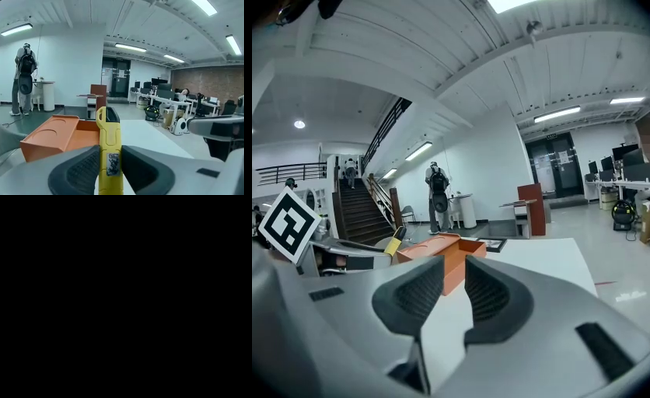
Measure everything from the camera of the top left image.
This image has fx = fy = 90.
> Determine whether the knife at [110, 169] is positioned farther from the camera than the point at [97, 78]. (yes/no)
No.
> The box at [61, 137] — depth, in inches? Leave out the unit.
9.0
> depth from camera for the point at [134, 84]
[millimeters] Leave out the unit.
4768
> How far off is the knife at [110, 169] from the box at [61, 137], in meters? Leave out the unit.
0.234
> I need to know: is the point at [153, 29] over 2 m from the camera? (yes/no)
Yes.
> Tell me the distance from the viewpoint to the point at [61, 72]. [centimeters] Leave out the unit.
220.5
